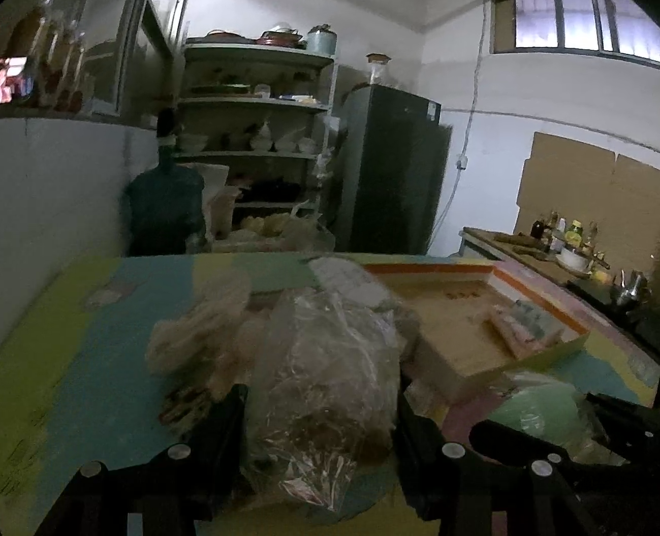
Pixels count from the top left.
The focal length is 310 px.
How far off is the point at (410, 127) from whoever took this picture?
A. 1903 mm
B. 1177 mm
A. 1903 mm
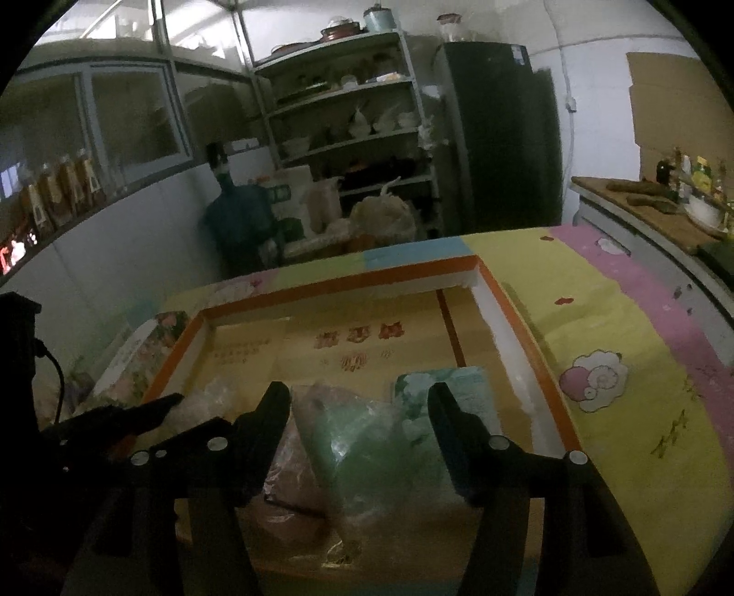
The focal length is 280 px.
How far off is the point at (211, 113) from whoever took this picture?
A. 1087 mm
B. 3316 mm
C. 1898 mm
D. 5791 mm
A. 1087 mm
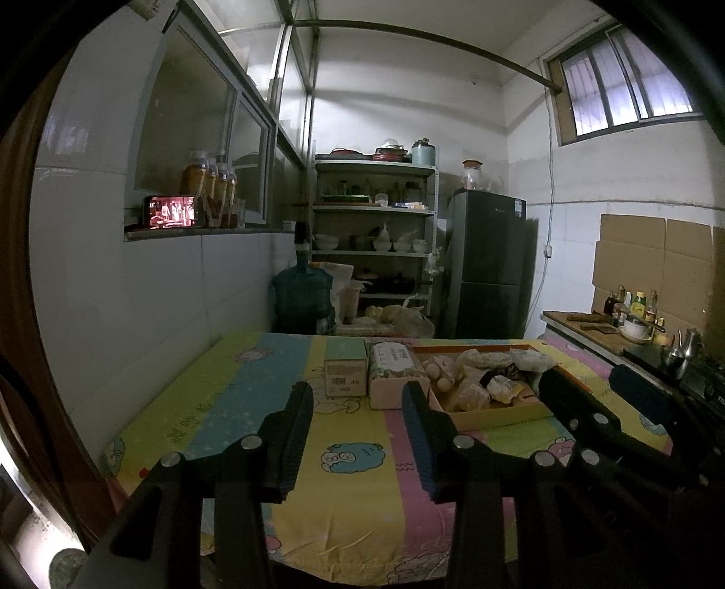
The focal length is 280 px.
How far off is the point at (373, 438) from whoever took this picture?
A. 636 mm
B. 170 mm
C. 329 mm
C. 329 mm
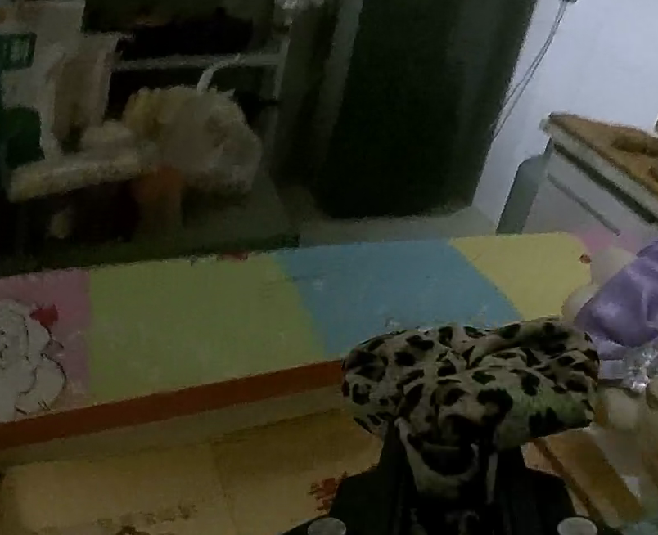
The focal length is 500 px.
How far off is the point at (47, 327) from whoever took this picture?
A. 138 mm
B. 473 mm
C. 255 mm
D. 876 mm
C. 255 mm
